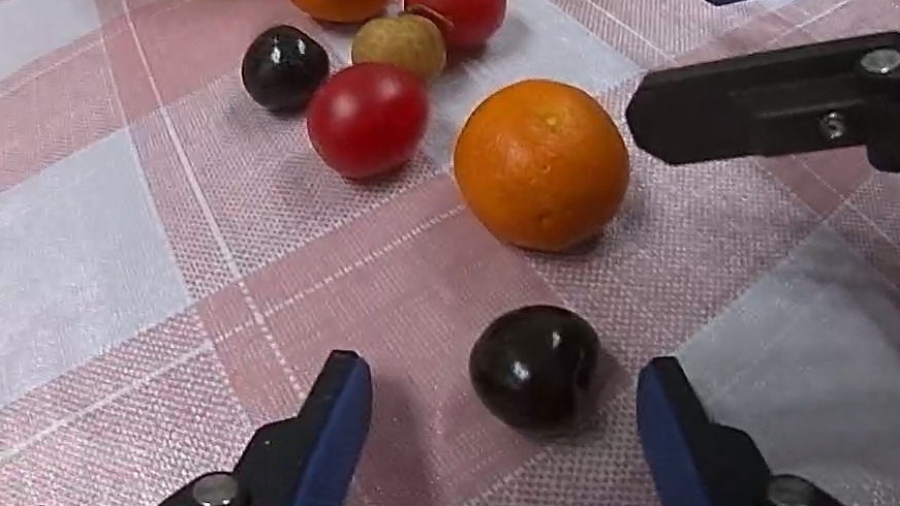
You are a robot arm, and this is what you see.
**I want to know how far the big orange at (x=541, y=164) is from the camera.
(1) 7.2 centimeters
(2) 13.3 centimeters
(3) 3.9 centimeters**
(2)

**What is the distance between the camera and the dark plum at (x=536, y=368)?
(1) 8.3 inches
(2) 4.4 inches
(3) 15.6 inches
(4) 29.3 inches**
(2)

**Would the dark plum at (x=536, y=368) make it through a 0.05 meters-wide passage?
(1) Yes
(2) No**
(1)

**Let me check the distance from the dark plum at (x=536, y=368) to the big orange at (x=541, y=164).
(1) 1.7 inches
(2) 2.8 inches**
(1)

